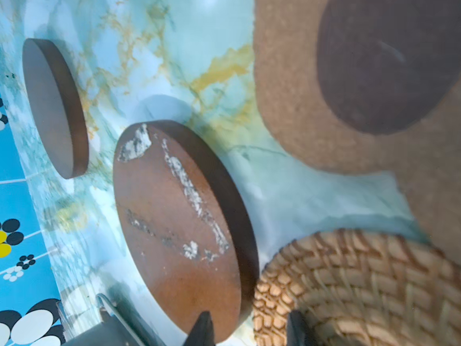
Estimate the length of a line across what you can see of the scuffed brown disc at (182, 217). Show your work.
Actual size: about 9.7 cm
Endpoints: (146, 123), (229, 336)
Size in the image = sqrt((229 - 146)^2 + (336 - 123)^2) = 229 px
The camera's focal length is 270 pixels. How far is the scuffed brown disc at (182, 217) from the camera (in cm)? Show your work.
Depth = focal length * actual size / size in the image = 270 * 9.7 / 229 = 11.4 cm
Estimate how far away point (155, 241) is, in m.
0.146
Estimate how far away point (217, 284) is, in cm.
11.3
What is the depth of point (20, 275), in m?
0.581
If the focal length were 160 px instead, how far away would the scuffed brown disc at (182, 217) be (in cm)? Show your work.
Depth = focal length * actual size / size in the image = 160 * 9.7 / 229 = 6.8 cm
